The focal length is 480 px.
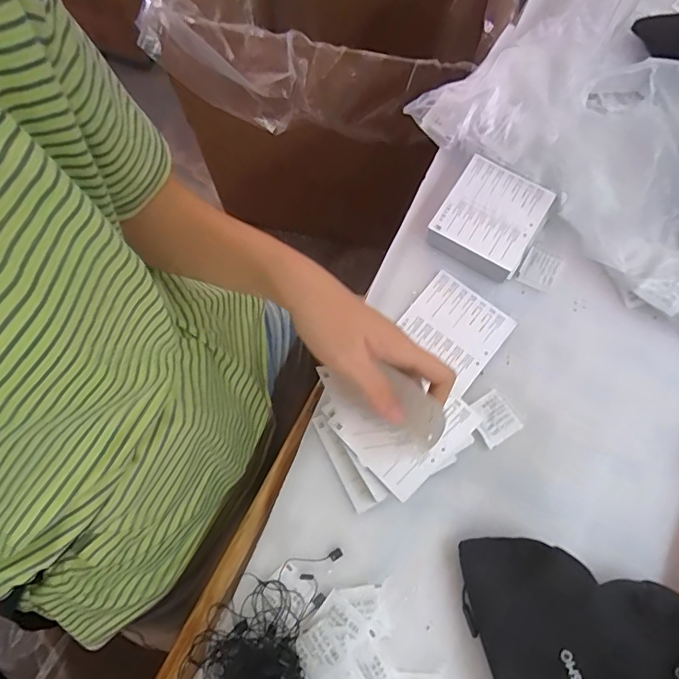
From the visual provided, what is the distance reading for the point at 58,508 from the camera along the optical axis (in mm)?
299

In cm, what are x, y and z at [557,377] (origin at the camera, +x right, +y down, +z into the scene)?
(20.4, 3.6, 45.1)

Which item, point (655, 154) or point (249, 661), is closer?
point (249, 661)

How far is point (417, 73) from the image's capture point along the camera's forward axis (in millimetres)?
804

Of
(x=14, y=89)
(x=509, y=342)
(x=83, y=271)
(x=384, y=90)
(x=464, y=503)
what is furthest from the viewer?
(x=384, y=90)

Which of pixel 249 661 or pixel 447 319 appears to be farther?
pixel 447 319

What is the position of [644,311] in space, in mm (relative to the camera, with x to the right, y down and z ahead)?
(294, -26, 467)

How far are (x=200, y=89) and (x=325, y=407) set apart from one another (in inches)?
25.04

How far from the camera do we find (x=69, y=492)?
11.86 inches

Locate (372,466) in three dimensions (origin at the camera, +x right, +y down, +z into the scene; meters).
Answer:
(0.027, 0.105, 0.393)

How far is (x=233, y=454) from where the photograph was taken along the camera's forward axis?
1.412 ft

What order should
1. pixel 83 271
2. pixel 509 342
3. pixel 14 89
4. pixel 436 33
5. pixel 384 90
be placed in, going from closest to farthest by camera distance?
pixel 14 89 < pixel 83 271 < pixel 509 342 < pixel 384 90 < pixel 436 33

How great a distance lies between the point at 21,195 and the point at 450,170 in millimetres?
411

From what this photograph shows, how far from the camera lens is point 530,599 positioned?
14.06 inches

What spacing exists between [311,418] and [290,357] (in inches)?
4.09

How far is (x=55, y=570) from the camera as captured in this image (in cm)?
35.1

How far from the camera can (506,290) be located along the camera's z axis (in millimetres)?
481

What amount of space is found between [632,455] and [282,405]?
33.4 cm

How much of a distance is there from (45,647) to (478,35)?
4.049 feet

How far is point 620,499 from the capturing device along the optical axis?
421 mm

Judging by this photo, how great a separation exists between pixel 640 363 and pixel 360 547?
1.018 feet

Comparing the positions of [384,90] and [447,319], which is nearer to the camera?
[447,319]

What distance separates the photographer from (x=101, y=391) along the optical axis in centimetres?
29.0
